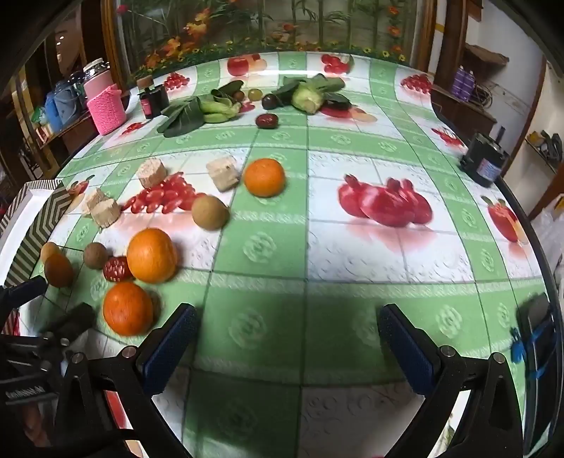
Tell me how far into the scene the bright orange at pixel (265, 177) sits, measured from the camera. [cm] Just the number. 14.9
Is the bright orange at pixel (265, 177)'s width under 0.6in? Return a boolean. False
